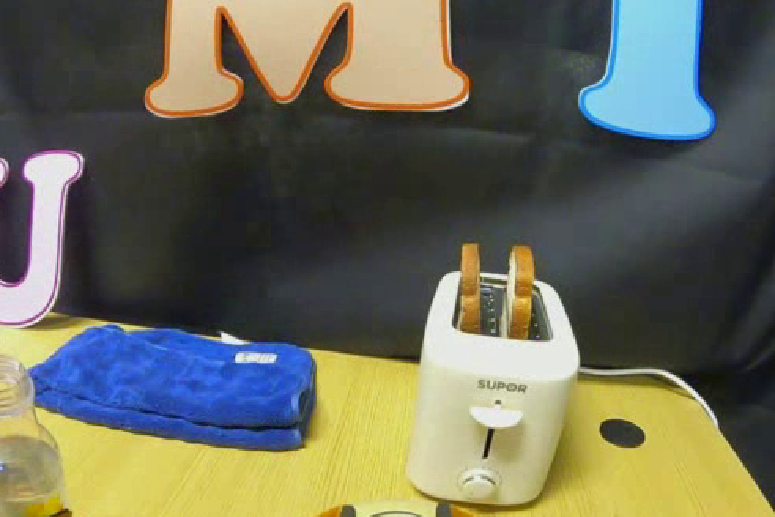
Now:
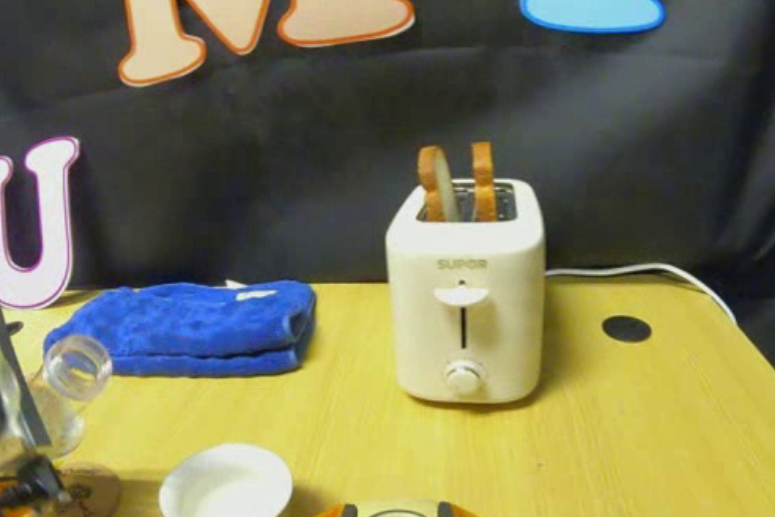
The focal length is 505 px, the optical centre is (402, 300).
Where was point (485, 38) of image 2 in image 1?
[536, 127]
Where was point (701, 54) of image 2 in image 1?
[742, 172]
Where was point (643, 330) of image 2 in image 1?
[637, 435]
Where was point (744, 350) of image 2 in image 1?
[726, 458]
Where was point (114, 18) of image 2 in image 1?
[150, 34]
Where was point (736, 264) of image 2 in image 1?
[728, 372]
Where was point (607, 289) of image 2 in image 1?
[604, 389]
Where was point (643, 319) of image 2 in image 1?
[637, 423]
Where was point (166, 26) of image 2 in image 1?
[205, 55]
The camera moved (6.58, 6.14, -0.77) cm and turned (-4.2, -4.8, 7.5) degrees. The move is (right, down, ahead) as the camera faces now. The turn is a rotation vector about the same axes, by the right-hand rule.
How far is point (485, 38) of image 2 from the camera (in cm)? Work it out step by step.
In image 1: (536, 127)
Lens distortion: too large to triangulate
Depth ≈ 50.4 cm
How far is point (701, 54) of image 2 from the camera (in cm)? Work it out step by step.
In image 1: (742, 172)
Lens distortion: too large to triangulate
Depth ≈ 43.6 cm
